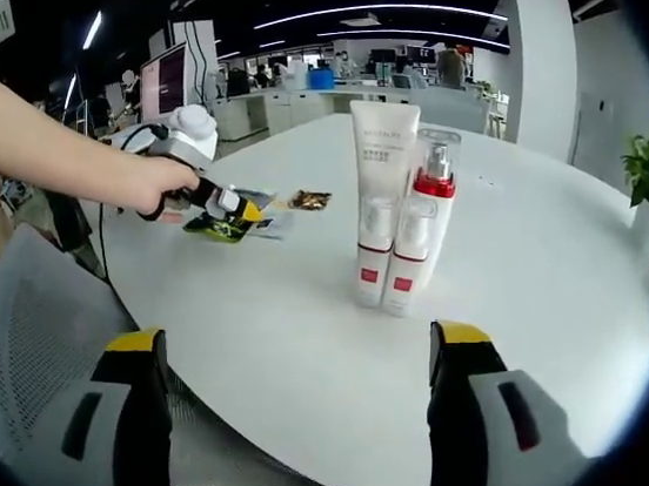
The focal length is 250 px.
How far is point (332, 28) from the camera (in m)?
4.204
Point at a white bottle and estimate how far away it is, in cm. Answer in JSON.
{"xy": [376, 209], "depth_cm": 18.1}
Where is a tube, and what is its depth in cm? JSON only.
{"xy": [385, 126], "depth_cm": 18.9}
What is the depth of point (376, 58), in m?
4.223
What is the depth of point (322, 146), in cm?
70.4
